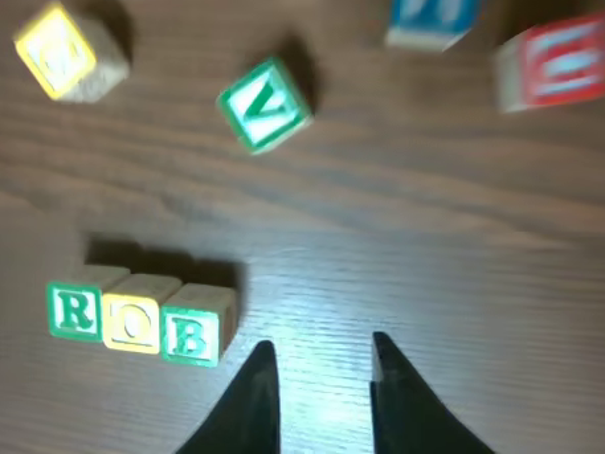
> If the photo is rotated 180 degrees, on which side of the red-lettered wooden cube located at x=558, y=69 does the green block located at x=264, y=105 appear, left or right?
Right
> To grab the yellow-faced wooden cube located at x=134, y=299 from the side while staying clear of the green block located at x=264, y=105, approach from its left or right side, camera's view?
Left
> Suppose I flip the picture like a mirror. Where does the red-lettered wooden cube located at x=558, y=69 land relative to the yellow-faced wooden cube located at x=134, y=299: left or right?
Left
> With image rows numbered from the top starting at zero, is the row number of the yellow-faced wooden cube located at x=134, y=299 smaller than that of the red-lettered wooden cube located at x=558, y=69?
No
